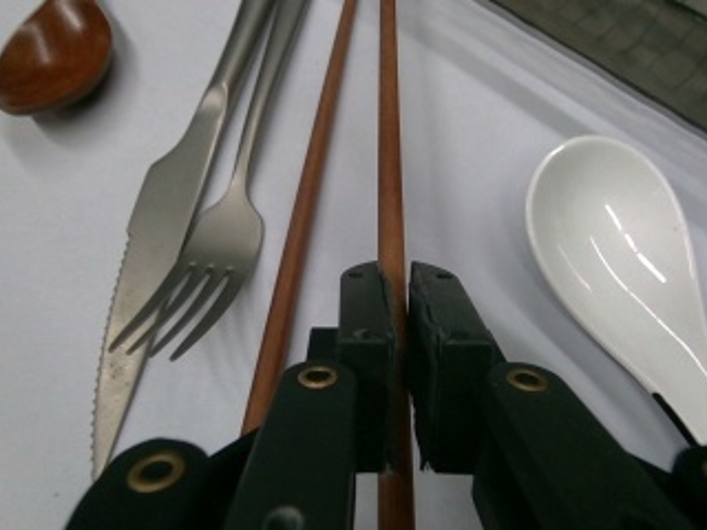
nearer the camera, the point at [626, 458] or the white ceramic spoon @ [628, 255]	The point at [626, 458].
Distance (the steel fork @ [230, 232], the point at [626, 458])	4.7 inches.
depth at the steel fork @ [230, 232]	5.8 inches.
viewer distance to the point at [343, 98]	6.7 inches.
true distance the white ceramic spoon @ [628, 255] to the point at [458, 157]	2.3 inches.
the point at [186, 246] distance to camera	5.7 inches.
